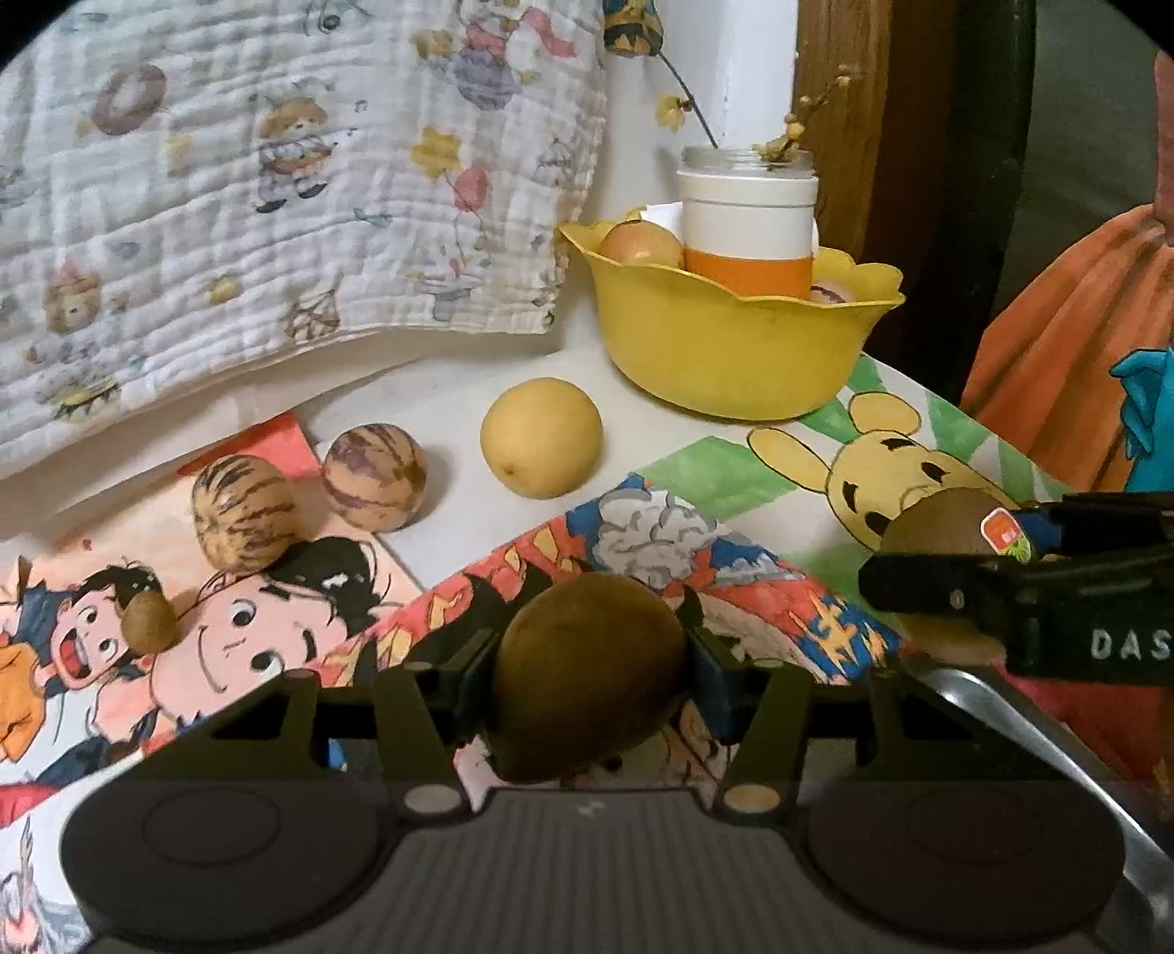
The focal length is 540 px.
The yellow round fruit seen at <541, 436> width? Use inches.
2.3 inches
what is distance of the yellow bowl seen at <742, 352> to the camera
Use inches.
10.6 inches
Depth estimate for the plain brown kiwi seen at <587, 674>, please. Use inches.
4.7 inches
